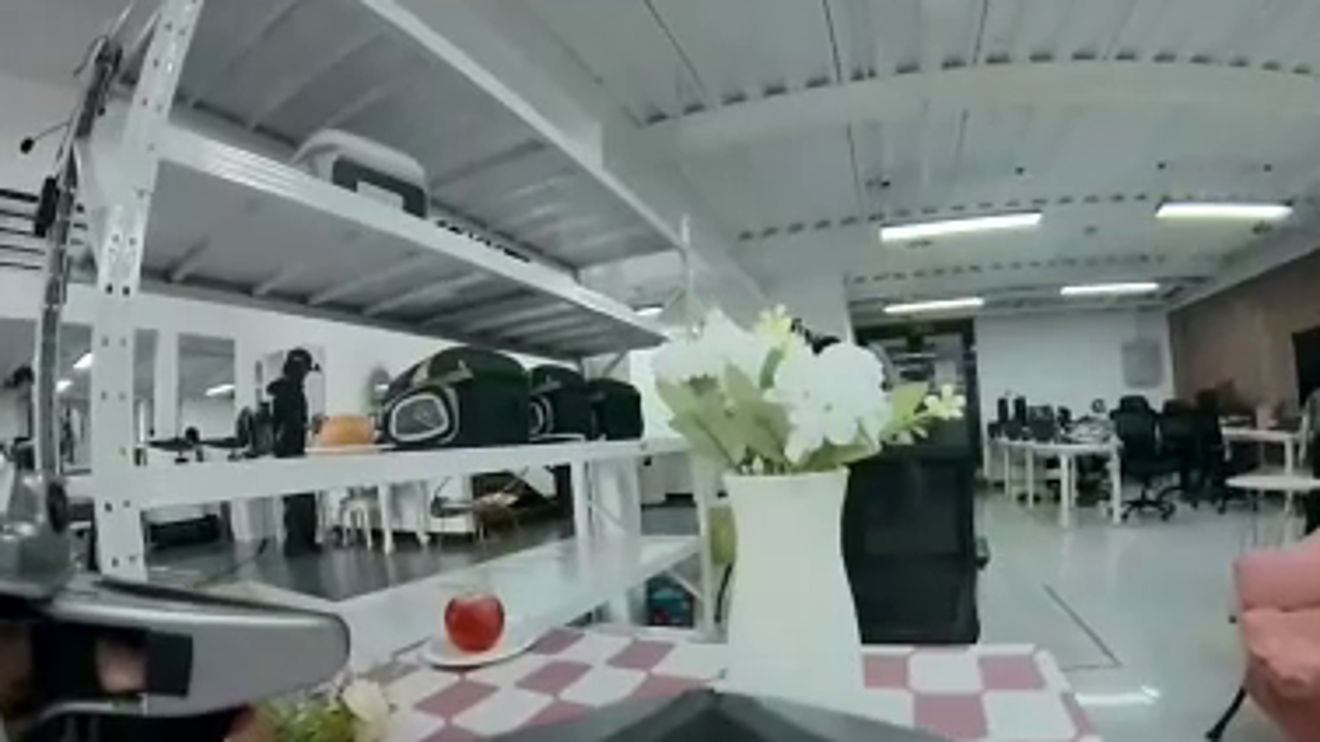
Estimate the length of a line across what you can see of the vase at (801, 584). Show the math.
Actual size ≈ 7.3 cm
Opposite edges: (730, 584), (849, 584)
Size in the image = 849 - 730 = 119 px
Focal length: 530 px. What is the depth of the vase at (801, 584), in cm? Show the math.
Depth = focal length × actual size / size in the image = 530 × 7.3 / 119 = 32.5 cm
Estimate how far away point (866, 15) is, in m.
1.998
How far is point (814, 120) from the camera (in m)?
2.644
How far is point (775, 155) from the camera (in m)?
3.303
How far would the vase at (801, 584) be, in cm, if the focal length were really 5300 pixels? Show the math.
Depth = focal length × actual size / size in the image = 5300 × 7.3 / 119 = 325.1 cm
